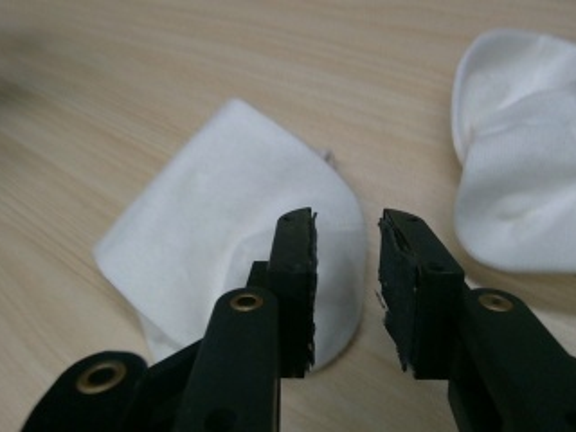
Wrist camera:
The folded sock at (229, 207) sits 147 mm from the camera.
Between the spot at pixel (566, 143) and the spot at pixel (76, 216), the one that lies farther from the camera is the spot at pixel (76, 216).
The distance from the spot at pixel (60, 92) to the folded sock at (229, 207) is 147 mm.
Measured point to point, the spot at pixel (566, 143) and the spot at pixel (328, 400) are 109 mm apart.
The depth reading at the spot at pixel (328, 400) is 119 mm.
